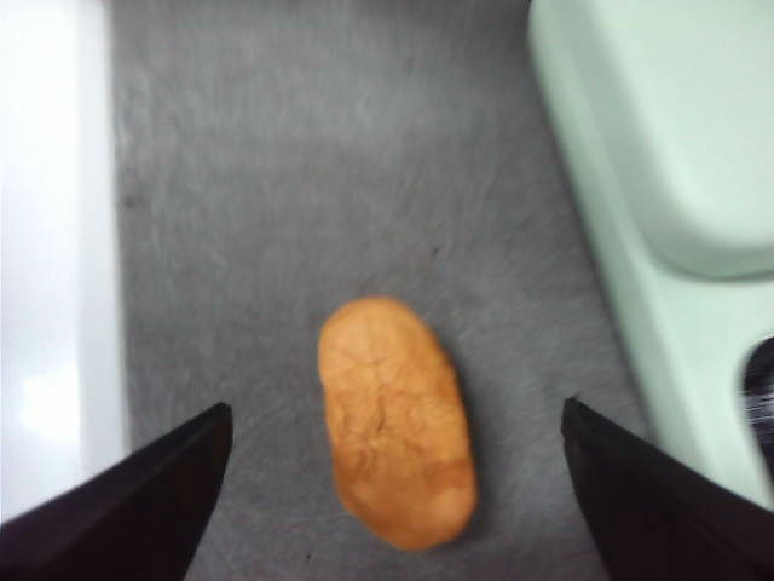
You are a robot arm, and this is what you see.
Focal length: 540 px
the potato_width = 2.0 inches
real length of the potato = 3.6 inches
